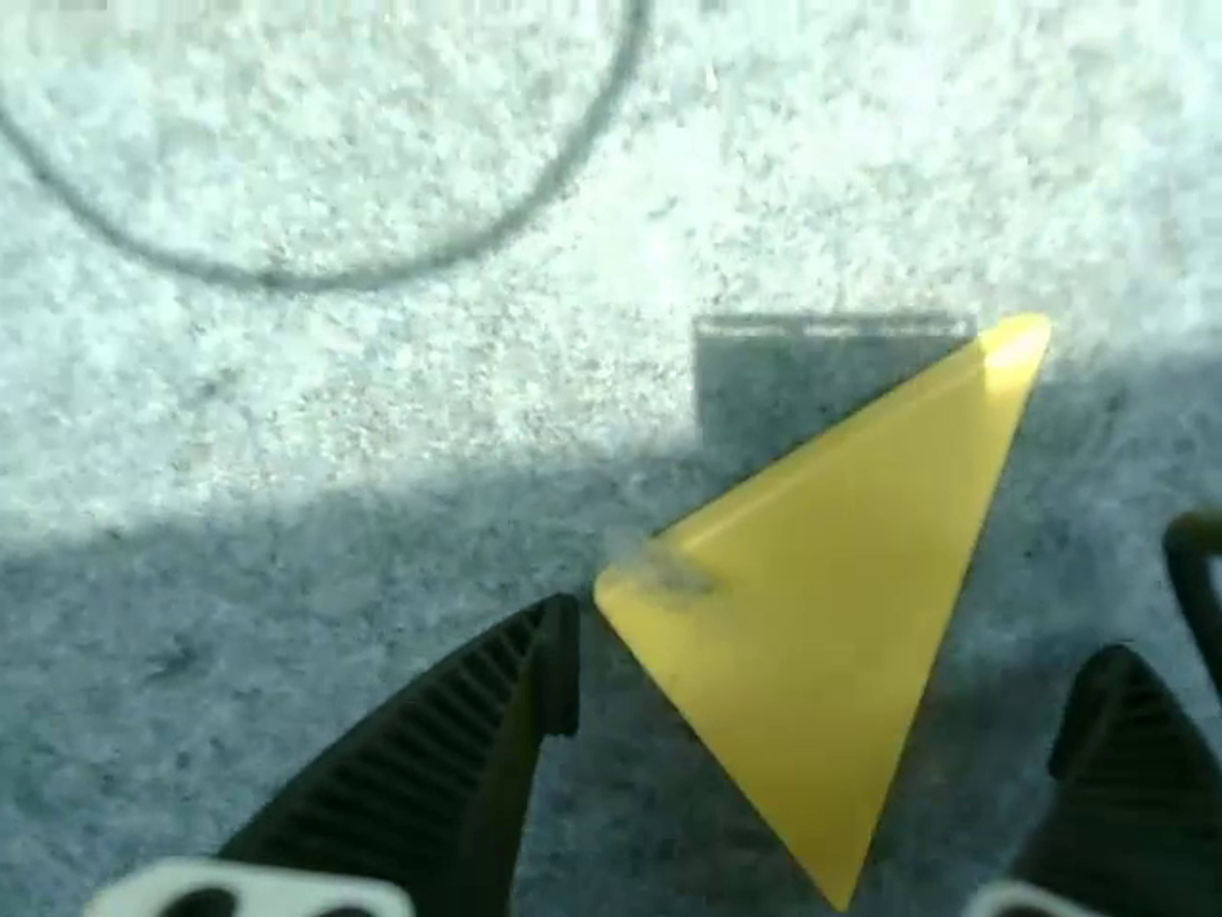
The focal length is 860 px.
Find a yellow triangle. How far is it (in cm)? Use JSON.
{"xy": [795, 660], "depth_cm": 11.9}
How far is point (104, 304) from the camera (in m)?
0.124
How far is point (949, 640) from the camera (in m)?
0.132
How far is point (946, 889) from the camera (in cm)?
14.8
